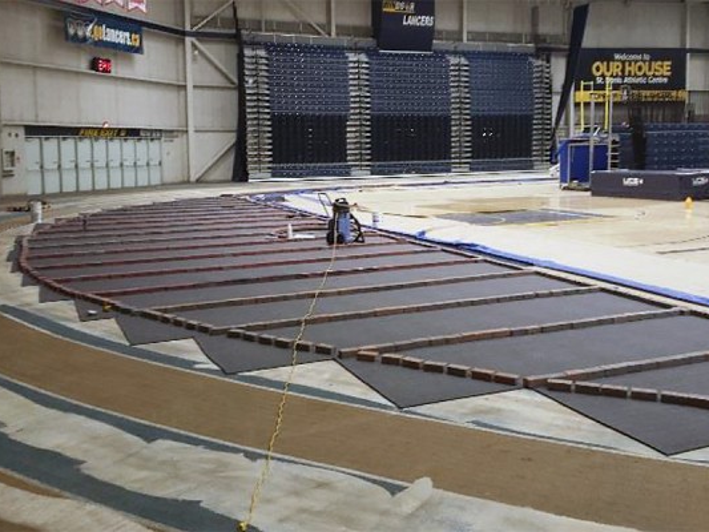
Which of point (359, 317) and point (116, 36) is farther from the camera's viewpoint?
point (116, 36)

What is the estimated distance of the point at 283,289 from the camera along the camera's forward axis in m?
9.02

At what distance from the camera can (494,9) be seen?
36.3 metres

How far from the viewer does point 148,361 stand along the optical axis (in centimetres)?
619

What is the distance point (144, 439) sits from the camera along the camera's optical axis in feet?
15.0

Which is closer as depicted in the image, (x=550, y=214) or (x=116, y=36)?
(x=550, y=214)

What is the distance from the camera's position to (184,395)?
5353 mm

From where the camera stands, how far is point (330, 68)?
33154 mm

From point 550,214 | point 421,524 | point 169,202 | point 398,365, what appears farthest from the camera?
point 169,202

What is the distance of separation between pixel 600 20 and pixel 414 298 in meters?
32.0

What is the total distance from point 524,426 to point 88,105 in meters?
23.4

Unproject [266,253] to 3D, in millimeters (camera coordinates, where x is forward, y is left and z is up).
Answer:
(11833, 1184, 170)

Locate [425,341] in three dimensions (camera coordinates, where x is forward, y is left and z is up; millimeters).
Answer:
(6556, -527, -561)

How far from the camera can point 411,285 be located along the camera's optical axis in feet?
30.1

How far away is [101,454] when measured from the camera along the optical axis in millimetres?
4345

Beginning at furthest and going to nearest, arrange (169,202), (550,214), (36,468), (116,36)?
1. (116,36)
2. (169,202)
3. (550,214)
4. (36,468)

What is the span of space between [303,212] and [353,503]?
46.8 feet

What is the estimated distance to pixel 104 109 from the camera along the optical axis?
26.5 m

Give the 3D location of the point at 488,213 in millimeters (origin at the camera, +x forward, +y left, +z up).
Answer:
(17616, -2696, 1054)

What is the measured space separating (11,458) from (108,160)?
23.7 meters

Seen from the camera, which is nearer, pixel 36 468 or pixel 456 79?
pixel 36 468

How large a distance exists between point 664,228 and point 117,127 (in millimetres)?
18150

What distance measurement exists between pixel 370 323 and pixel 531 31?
32.2 meters
